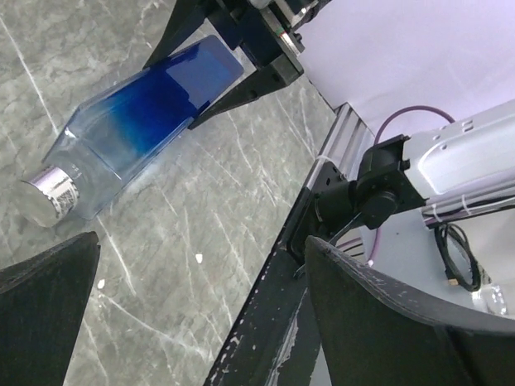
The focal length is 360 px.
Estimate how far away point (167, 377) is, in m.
0.314
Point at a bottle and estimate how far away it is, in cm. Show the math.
Location: (122, 126)
Edge pixels: (92, 97), (151, 158)
Apparent span = √((151 − 92)² + (158 − 97)²) = 85 px
Actual span ≈ 6.1 cm
Depth = focal length × actual span / apparent span = 360 × 6.1 / 85 = 25.8 cm
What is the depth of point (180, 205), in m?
0.383
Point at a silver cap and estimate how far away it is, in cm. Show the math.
Location: (46, 196)
Edge pixels: (28, 178), (64, 214)
Apparent span = √((64 − 28)² + (214 − 178)²) = 51 px
Actual span ≈ 3.3 cm
Depth = focal length × actual span / apparent span = 360 × 3.3 / 51 = 23.3 cm
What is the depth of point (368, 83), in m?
0.660
